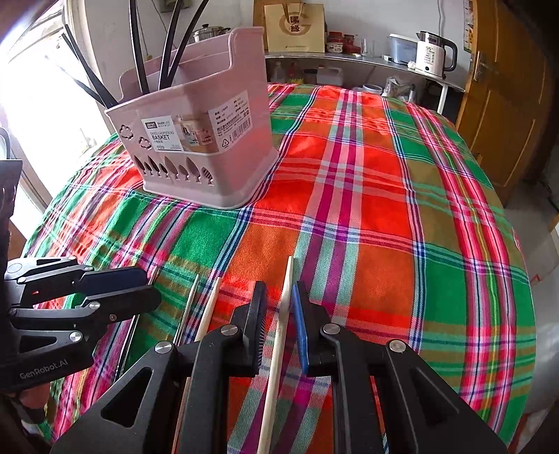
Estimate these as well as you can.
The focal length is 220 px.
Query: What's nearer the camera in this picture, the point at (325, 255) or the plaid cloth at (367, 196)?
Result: point at (325, 255)
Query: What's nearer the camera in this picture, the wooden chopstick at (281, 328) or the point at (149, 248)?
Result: wooden chopstick at (281, 328)
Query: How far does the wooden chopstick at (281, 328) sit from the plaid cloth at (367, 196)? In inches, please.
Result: 5
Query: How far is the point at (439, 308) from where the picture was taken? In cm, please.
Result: 11
